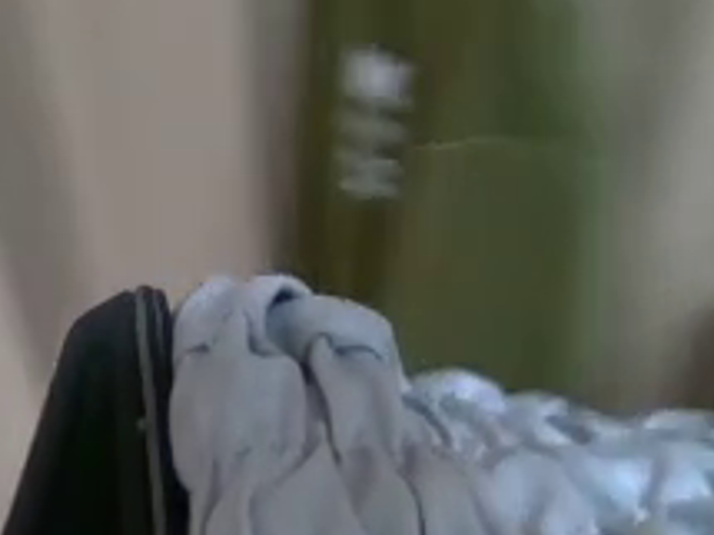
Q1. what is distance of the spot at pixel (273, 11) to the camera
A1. 65.4 centimetres

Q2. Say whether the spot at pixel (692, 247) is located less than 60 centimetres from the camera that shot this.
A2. no

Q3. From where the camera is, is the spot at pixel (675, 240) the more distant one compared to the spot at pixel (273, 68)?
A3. yes

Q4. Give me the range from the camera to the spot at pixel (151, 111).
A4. 64.6 centimetres

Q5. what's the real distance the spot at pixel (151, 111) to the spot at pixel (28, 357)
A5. 17.3 centimetres

